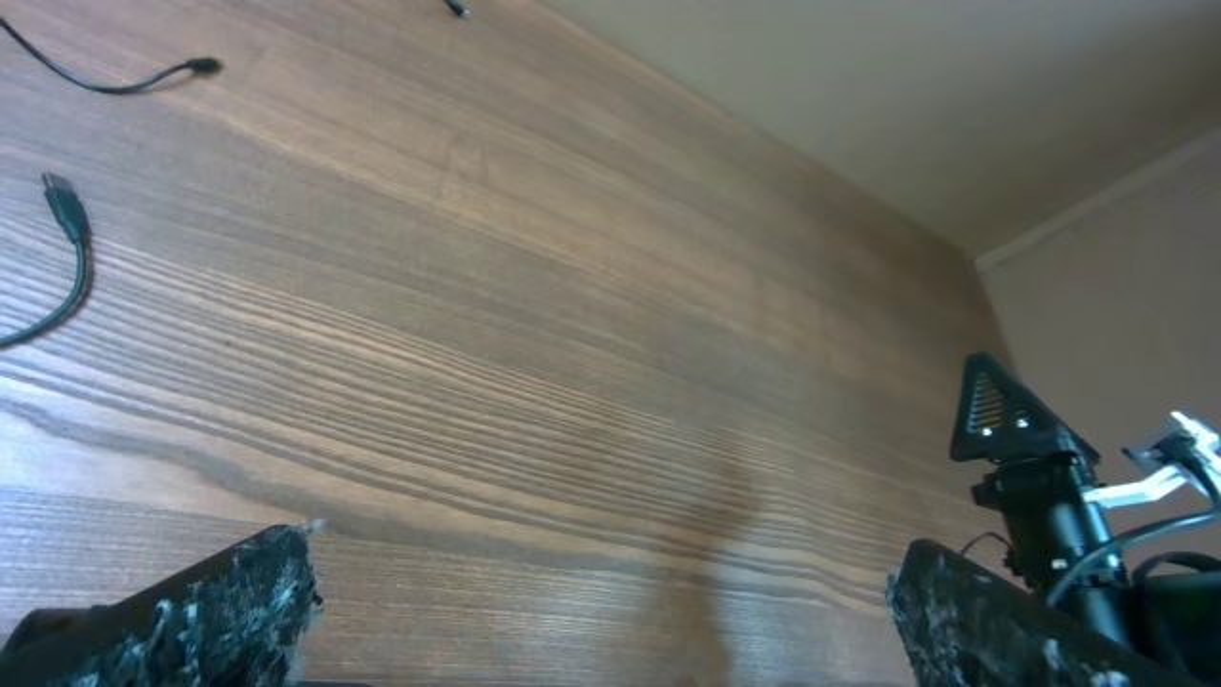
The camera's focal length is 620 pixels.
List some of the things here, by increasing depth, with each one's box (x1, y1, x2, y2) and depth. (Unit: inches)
black USB cable: [0, 174, 93, 349], 14.5 in
black USB cable: [0, 17, 223, 95], 18.0 in

